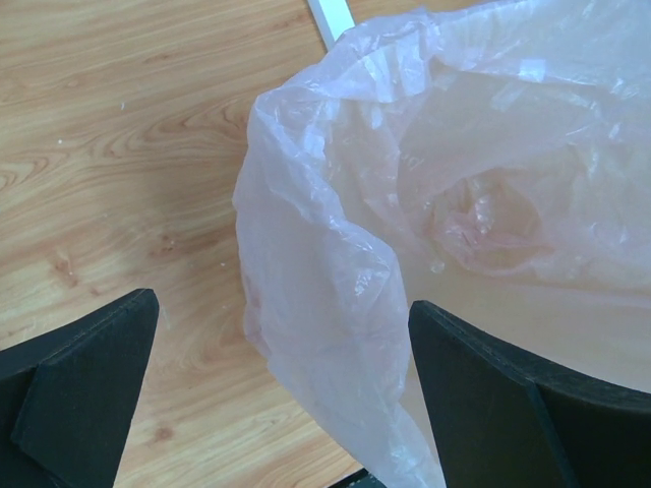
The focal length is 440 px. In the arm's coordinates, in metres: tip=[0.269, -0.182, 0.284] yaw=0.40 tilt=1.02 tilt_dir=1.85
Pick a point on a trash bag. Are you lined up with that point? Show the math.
Trash bag: pixel (501, 200)
Where the gripper would land, going straight down: (228, 304)
Error right in the picture: about 0.189 m
Error up in the picture: about 0.080 m
Picture right, in the arm's axes = (cos(yaw), sin(yaw)) = (cos(0.40), sin(0.40)) = (0.921, 0.389)
Picture up, in the arm's axes = (-sin(yaw), cos(yaw)) = (-0.389, 0.921)
Move = error right * picture right + error up * picture up = 0.189 * (0.921, 0.389) + 0.080 * (-0.389, 0.921) = (0.143, 0.147) m
Target = tip + move = (0.269, -0.182) + (0.143, 0.147) = (0.412, -0.035) m
Length of the move = sqrt(0.143^2 + 0.147^2) = 0.205 m
Lined up (within 0.02 m)? 0.205 >= 0.02, so no
